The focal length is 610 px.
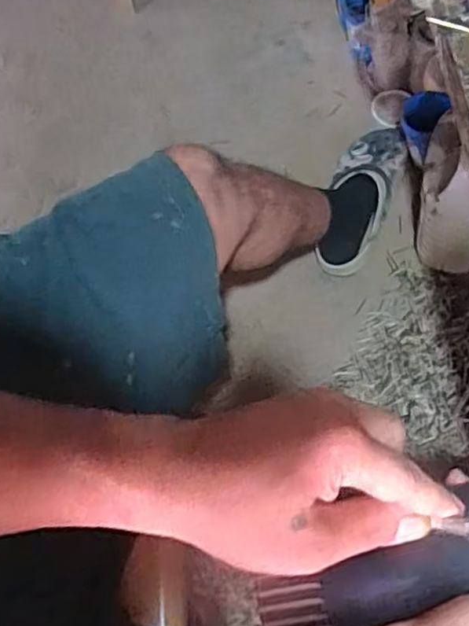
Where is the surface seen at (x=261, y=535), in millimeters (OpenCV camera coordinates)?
(15, 91, 292)

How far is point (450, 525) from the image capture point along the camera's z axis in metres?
0.322

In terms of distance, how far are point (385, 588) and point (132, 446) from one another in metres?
0.151

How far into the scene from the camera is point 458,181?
71.7 cm

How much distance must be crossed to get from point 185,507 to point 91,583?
16.2 centimetres

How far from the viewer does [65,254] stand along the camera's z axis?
19.43 inches

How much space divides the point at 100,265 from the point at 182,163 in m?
0.117

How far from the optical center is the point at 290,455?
0.289 metres

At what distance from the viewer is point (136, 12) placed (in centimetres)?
125.9

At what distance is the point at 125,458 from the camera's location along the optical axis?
0.310 m

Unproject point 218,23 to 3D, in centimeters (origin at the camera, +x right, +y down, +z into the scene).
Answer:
(-3.8, -58.8, 117.4)

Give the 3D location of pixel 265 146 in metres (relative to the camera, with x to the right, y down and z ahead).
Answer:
(0.056, -0.302, 1.071)

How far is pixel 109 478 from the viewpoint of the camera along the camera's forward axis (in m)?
0.304

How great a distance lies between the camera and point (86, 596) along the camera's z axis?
42.6cm

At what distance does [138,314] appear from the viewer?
505mm
